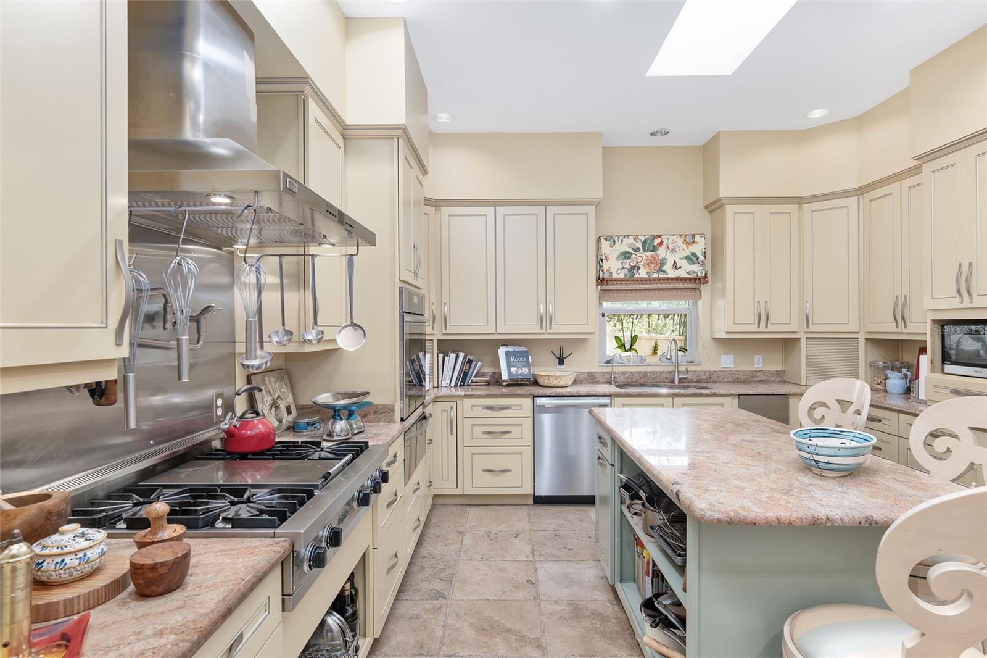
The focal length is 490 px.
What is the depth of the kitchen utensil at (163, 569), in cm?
99.2
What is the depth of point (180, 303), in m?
1.247
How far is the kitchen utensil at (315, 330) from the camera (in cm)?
208.2
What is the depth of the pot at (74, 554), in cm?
96.9
